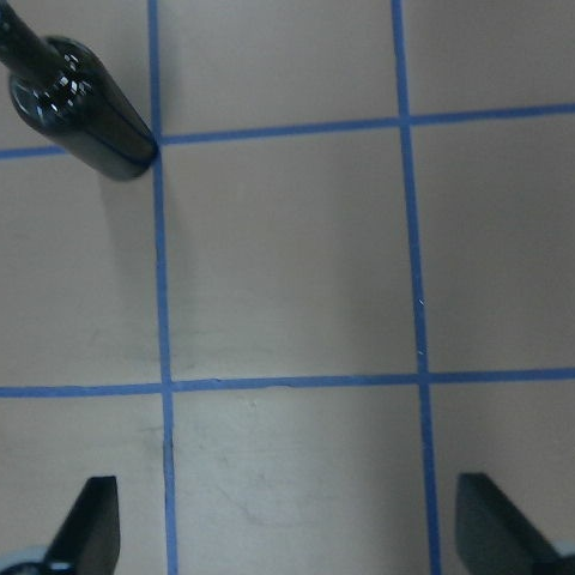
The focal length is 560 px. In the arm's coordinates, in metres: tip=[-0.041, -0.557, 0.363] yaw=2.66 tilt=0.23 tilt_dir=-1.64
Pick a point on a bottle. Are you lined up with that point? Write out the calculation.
Bottle: pixel (65, 95)
Where the gripper would land: (295, 389)
Gap right in the picture ≈ -0.145 m
Gap up in the picture ≈ 0.210 m
Picture right, in the arm's axes = (cos(yaw), sin(yaw)) = (cos(2.66), sin(2.66)) = (-0.886, 0.463)
Picture up, in the arm's axes = (-sin(yaw), cos(yaw)) = (-0.463, -0.886)
Move = gap right * picture right + gap up * picture up = -0.145 * (-0.886, 0.463) + 0.210 * (-0.463, -0.886) = (0.031, -0.253) m
Target = tip + move = (-0.041, -0.557) + (0.031, -0.253) = (-0.010, -0.810) m
Distance to move = sqrt(0.031^2 + (-0.253)^2) = 0.255 m
Lined up (within 0.02 m)? 0.255 >= 0.02, so no
